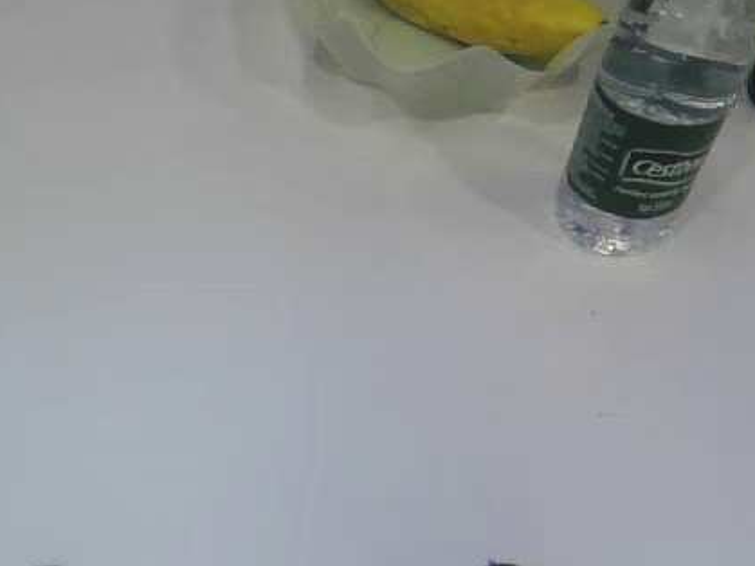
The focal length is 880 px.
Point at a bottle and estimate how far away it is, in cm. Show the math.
Position in the image: (653, 121)
Opposite edges: (593, 85), (716, 136)
Span in the image = √((716 − 593)² + (136 − 85)²) = 133 px
True span ≈ 5.8 cm
Distance = focal length × true span / span in the image = 880 × 5.8 / 133 = 38.4 cm
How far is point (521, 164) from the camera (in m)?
0.503
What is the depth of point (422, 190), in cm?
49.3
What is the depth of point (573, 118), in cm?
52.5
